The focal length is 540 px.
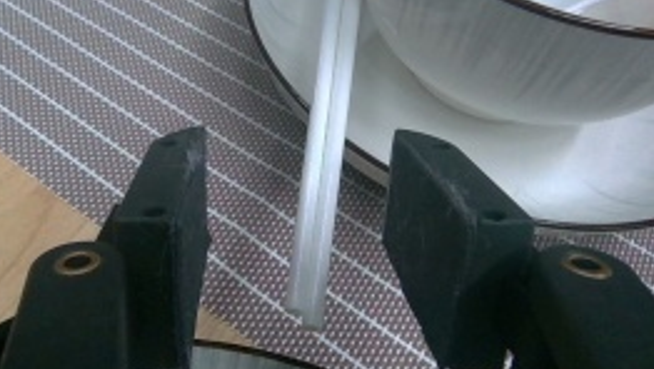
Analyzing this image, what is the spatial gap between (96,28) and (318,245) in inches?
5.46

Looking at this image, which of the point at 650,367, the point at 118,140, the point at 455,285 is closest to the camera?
the point at 650,367

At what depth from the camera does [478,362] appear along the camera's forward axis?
84mm

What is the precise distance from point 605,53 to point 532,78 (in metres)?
0.02

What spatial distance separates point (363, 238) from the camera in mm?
172

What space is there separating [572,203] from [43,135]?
0.563 feet

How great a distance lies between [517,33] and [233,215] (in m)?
0.09

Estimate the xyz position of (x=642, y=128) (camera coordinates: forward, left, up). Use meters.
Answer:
(0.206, -0.110, 0.020)

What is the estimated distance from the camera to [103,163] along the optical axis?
16.7 centimetres

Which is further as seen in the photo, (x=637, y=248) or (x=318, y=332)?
(x=637, y=248)

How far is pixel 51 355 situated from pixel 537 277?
58 millimetres

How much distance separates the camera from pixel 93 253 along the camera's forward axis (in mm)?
70

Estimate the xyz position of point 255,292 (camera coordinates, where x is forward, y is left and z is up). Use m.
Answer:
(0.154, 0.021, -0.031)

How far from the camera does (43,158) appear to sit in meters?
0.16

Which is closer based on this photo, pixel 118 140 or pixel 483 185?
pixel 483 185

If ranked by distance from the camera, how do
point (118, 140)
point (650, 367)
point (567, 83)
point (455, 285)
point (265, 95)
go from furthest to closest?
1. point (265, 95)
2. point (118, 140)
3. point (567, 83)
4. point (455, 285)
5. point (650, 367)

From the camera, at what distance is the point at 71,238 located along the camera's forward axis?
0.15 metres

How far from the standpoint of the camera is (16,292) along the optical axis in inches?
5.46

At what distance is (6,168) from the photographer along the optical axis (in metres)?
0.16

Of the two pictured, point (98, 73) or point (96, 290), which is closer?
point (96, 290)

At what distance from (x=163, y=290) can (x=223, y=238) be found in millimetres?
88

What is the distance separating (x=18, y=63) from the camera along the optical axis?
0.601ft

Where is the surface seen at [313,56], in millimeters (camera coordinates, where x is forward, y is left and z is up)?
(201, 6, 48)
